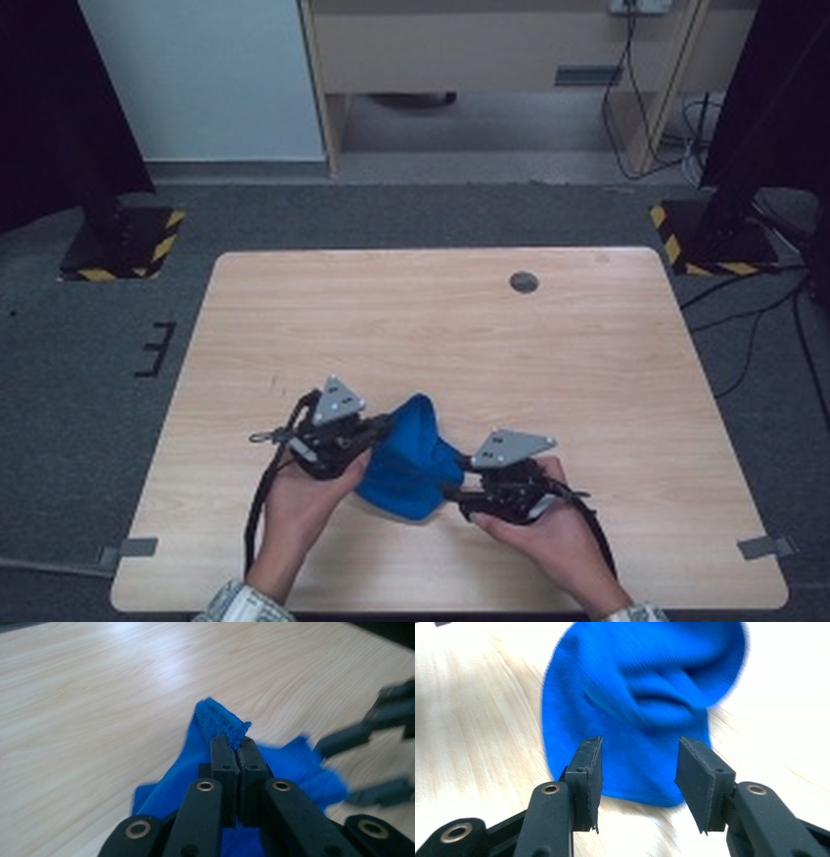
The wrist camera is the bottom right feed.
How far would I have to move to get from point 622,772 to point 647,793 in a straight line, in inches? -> 0.9 inches
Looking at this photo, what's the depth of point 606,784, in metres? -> 0.146 metres
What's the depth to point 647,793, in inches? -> 5.5 inches
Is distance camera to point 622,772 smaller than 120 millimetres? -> no
